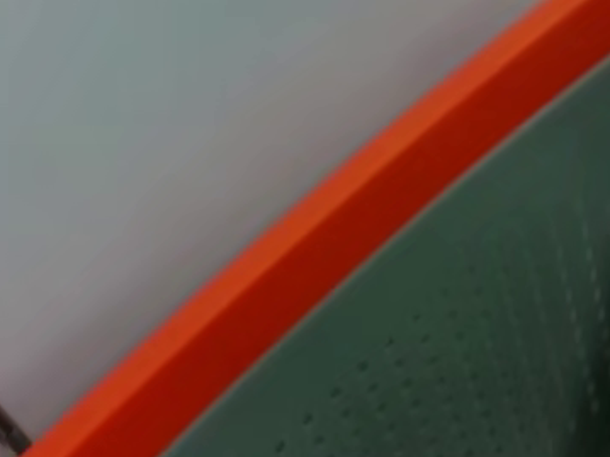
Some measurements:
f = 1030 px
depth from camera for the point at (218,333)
21.9 cm

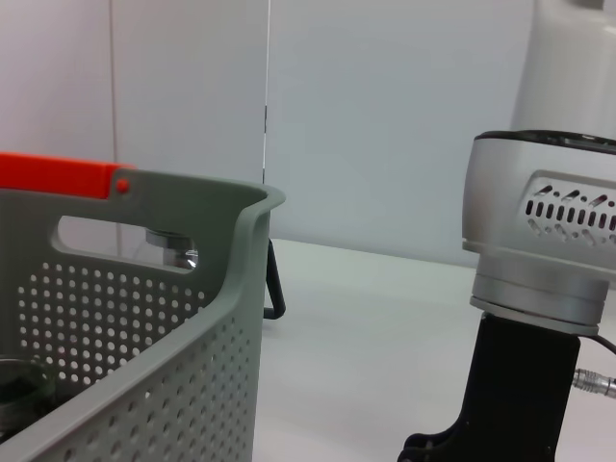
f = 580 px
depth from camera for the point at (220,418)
28.1 cm

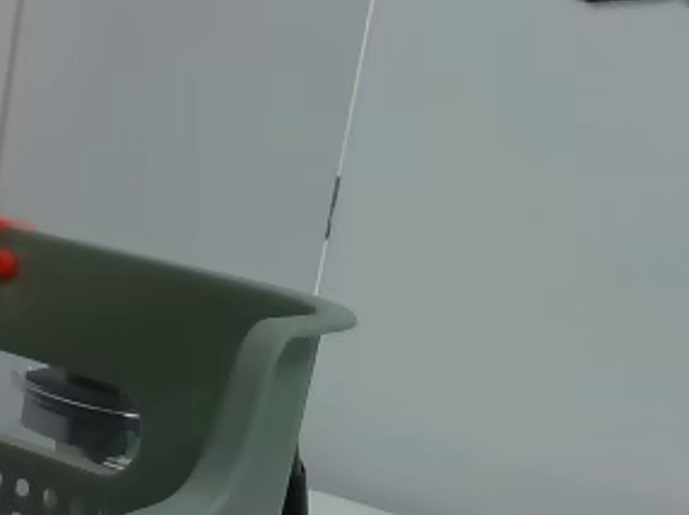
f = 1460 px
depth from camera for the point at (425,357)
96.0 cm

